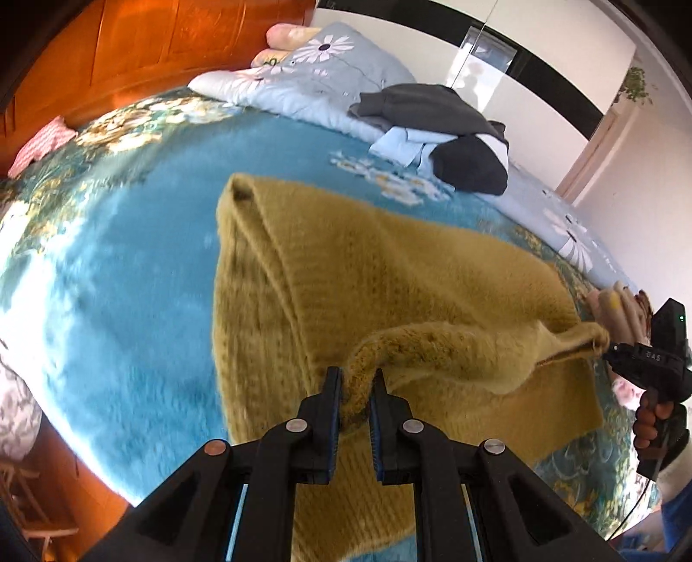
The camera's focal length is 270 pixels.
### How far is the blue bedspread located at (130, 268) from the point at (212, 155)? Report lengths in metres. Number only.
0.241

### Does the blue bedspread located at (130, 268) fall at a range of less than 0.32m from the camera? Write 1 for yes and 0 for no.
1

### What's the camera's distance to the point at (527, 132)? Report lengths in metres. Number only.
1.211

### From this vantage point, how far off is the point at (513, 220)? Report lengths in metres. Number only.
0.516

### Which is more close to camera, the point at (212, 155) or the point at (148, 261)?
point at (148, 261)

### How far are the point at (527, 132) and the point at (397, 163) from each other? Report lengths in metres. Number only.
1.586

